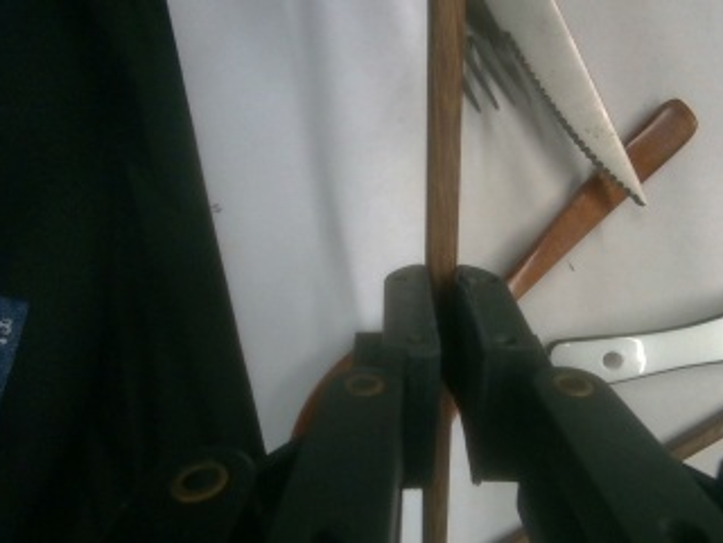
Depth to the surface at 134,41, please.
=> 176 mm, roughly.
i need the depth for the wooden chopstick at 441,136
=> The camera is 85 mm from the wooden chopstick at 441,136.
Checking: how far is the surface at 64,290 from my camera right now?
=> Estimated at 179 mm.
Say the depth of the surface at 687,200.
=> 171 mm from the camera.
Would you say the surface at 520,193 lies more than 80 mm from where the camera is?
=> Yes.
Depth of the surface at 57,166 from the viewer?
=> About 178 mm.
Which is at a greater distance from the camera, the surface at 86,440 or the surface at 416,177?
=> The surface at 86,440 is the farther one.
